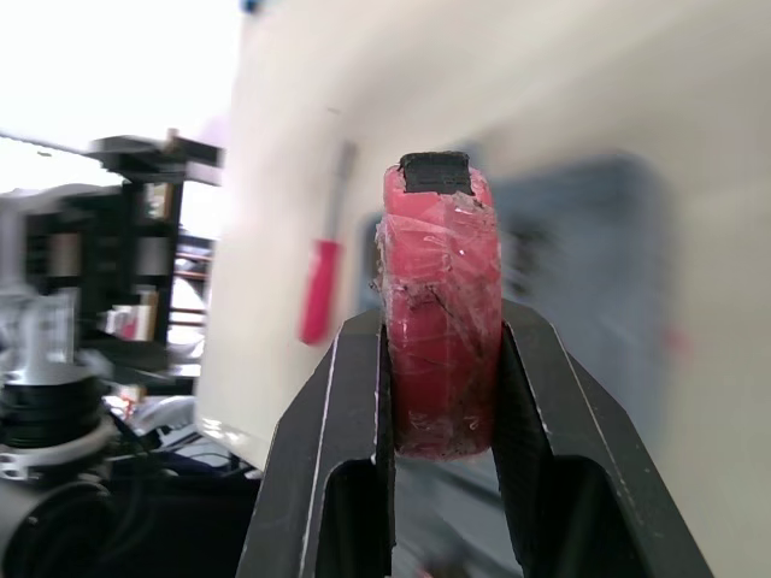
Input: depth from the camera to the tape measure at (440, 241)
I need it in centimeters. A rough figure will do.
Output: Somewhere near 7cm.
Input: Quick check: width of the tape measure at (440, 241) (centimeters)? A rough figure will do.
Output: Best guess: 2cm.
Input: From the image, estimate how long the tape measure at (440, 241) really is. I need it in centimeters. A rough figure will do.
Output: About 5cm.
